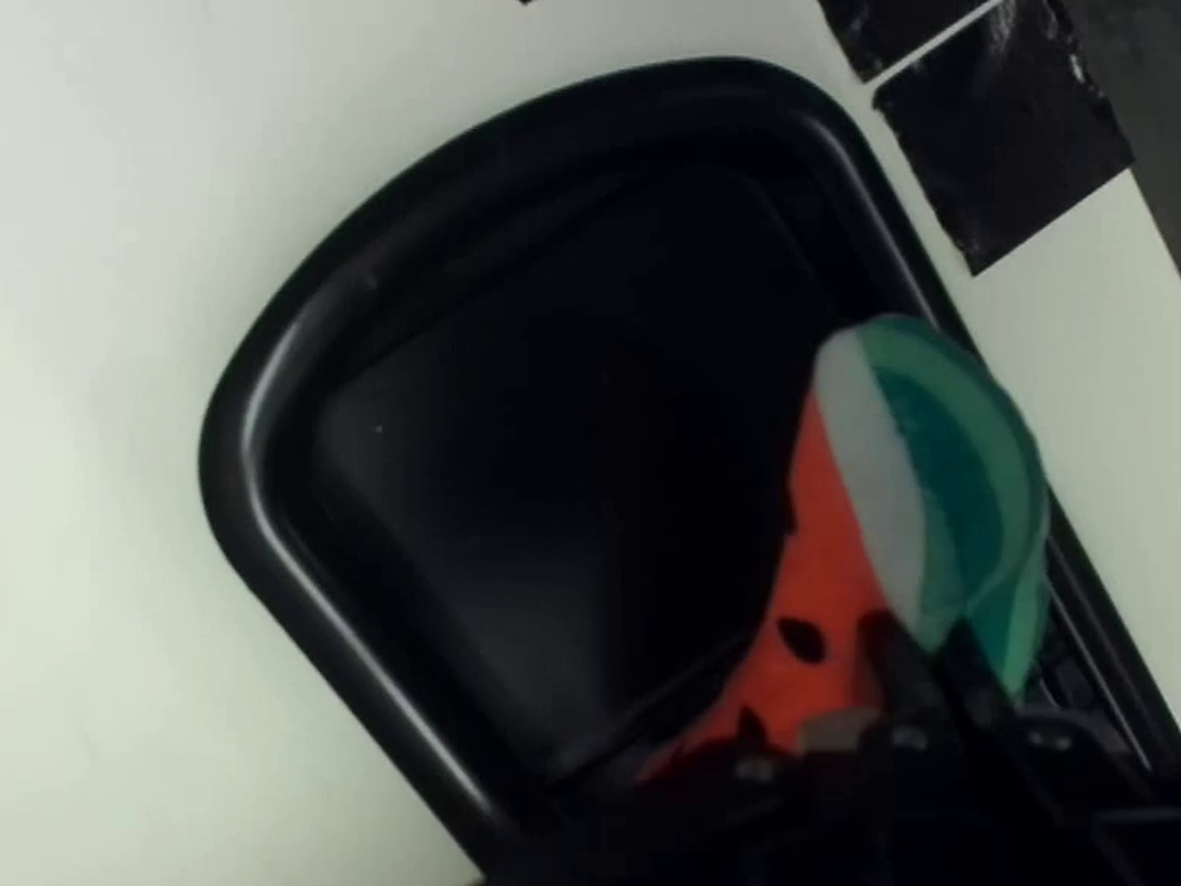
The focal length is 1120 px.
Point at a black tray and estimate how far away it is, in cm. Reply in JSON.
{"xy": [506, 413], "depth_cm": 24.6}
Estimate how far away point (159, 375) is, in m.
0.233
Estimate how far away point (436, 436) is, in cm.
24.3
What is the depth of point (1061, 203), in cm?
26.7
